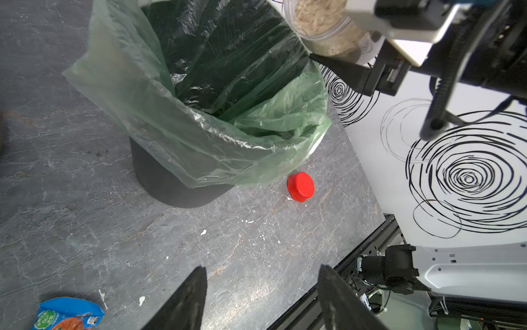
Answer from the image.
Input: How far are you from the red lid seen at x=300, y=186? Measure from the fingertips. Report lengths in inches. A rough figure will do. Answer in JSON.
Output: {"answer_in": 15}
